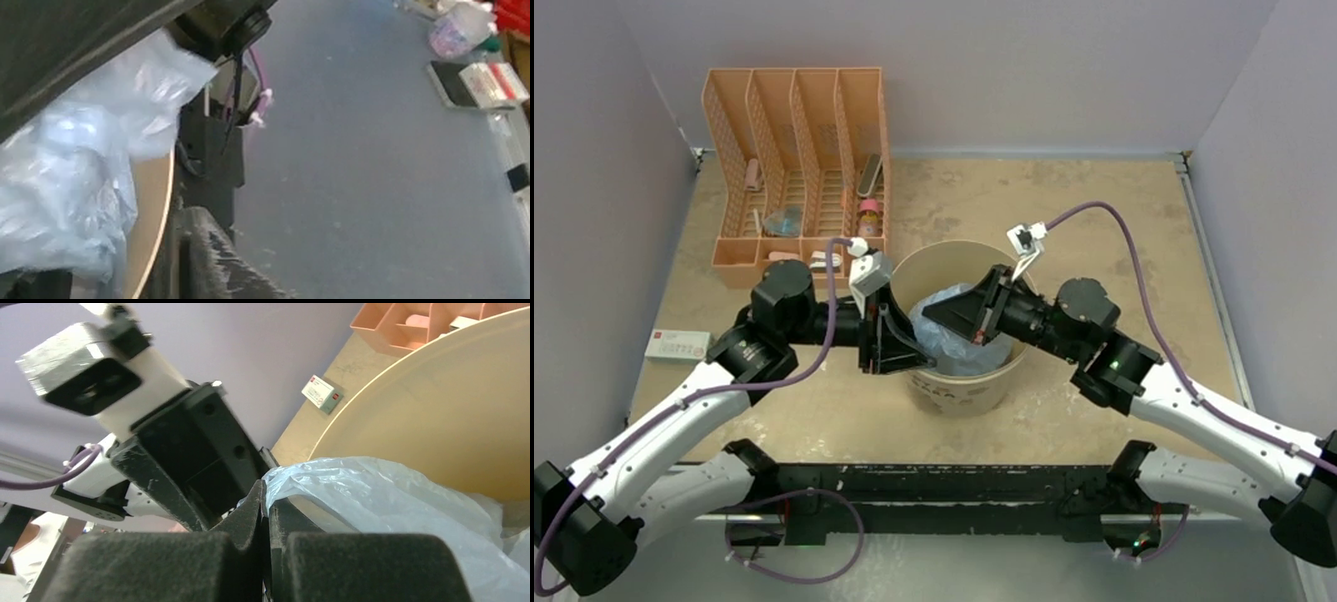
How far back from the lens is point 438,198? The camera is 70.2 cm from point 438,198.
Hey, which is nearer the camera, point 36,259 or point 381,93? Point 36,259 is closest.
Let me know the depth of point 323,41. About 72.9 cm from the camera.
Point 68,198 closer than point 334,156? yes
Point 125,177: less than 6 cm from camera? no
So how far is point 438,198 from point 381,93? Close to 13.7 cm.
